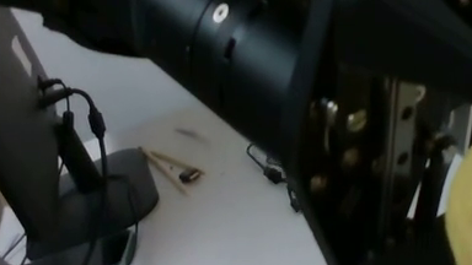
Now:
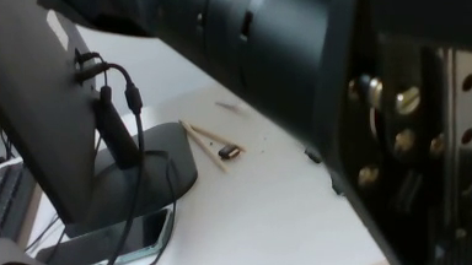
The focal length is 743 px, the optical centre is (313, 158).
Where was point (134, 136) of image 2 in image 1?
[96, 161]
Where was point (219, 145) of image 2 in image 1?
[179, 169]
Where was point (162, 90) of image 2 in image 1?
[122, 118]
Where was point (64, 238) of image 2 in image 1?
[26, 261]
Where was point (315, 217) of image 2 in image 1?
[274, 233]
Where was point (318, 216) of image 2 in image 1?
[277, 232]
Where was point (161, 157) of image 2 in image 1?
[122, 181]
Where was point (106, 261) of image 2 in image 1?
out of view
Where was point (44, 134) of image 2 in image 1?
[13, 154]
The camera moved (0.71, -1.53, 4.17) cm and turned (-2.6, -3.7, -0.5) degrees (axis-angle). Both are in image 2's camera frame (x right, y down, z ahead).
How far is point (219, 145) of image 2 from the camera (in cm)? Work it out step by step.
In image 1: (179, 169)
Lens distortion: small
With the camera's turn undone = (179, 169) rotated by (2.6, 3.7, 0.5) degrees = (228, 134)
Shift in y = 134 - 145 = -11 px
Pixels from centre = 134 - 158 = -24 px
Depth = (focal length * move down - pixels from centre * move ahead) / shift = (743 * (-1.53) - (-24) * 4.17) / (-11) = (-1136.79 - (-100.08)) / (-11) = -1036.71 / (-11) = 94.2 cm
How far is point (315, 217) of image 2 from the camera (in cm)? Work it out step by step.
In image 1: (274, 233)
Lens distortion: small
With the camera's turn undone = (274, 233) rotated by (2.6, 3.7, 0.5) degrees = (322, 199)
Shift in y = 199 - 217 = -18 px
Pixels from centre = 199 - 158 = 41 px
Depth = (focal length * move down - pixels from centre * move ahead) / shift = (743 * (-1.53) - 41 * 4.17) / (-18) = (-1136.79 - 170.97) / (-18) = -1307.76 / (-18) = 72.7 cm
